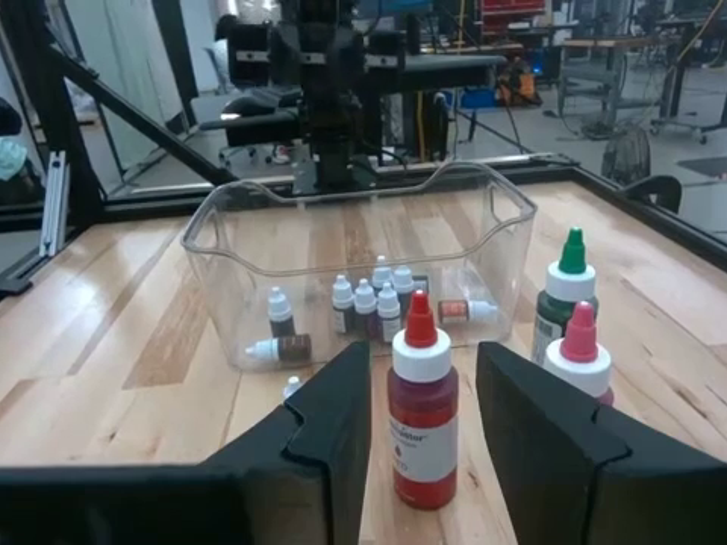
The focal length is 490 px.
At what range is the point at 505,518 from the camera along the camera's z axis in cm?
24.8

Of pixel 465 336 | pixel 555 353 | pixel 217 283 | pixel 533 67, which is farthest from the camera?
pixel 533 67

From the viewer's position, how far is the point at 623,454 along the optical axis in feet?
0.190

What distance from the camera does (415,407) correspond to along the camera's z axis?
0.741 feet

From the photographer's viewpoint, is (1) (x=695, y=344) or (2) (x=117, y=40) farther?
(2) (x=117, y=40)

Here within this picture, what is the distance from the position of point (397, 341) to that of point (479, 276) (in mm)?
138

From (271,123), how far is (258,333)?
292 millimetres

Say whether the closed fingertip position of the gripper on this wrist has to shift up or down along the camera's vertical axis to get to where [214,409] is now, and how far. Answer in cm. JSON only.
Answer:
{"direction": "down", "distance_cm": 7.4}

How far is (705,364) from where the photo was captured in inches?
13.34

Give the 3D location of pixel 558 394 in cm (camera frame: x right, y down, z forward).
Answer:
(3.1, 1.9, 7.7)

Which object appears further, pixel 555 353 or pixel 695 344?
pixel 695 344

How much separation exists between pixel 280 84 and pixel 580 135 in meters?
3.296

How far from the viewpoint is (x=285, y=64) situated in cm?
48.4

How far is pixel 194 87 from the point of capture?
14.020 feet

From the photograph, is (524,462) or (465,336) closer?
(524,462)

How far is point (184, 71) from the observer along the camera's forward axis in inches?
165.93

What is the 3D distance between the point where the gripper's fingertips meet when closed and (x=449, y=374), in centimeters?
12.5

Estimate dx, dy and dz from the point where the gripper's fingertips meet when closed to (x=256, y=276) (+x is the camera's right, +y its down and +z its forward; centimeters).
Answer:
(-8.4, -1.6, 21.9)

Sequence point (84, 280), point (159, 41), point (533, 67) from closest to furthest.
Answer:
1. point (84, 280)
2. point (533, 67)
3. point (159, 41)

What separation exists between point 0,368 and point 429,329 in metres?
0.370

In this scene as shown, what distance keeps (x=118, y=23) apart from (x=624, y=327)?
4541 millimetres

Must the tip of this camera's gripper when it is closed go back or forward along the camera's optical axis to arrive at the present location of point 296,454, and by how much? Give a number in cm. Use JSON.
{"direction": "back", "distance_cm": 4.9}

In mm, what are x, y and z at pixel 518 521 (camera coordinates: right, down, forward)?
(26, 42, 82)

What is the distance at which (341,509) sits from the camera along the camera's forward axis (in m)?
0.070

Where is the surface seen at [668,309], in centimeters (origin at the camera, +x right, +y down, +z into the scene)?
(25.6, 3.1, 40.1)

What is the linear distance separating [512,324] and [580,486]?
0.336 m

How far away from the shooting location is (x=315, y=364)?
0.369 metres
